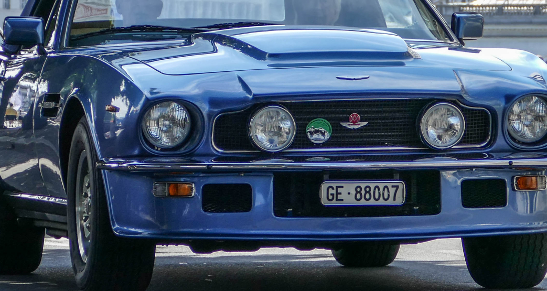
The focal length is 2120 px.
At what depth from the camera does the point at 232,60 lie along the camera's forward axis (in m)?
9.04

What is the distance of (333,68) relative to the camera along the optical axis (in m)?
8.92

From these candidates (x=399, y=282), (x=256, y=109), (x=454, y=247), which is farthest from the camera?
(x=454, y=247)

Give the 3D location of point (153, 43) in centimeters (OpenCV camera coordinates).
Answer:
(-55, -47, 963)

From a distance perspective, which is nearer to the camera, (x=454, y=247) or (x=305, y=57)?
(x=305, y=57)

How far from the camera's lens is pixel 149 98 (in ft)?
28.8

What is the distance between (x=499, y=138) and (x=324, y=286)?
4.94 feet

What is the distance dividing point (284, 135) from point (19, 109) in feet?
6.84

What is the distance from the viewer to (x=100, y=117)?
29.7ft

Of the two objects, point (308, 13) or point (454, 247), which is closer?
point (308, 13)

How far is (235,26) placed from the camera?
9833 mm

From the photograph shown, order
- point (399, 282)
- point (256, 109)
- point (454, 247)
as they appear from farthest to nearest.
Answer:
point (454, 247)
point (399, 282)
point (256, 109)

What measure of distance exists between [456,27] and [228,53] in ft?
5.95

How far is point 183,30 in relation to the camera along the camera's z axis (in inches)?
388

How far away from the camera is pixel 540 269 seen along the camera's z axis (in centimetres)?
965

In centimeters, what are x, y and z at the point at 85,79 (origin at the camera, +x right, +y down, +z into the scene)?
(-83, -29, 934)

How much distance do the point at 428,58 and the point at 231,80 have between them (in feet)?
3.12

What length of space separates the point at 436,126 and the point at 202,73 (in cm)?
101

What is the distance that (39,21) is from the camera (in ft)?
33.9

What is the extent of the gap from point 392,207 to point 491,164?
1.55 ft

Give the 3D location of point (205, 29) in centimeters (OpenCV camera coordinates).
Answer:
(-31, -54, 983)

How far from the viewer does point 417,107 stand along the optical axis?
8916mm
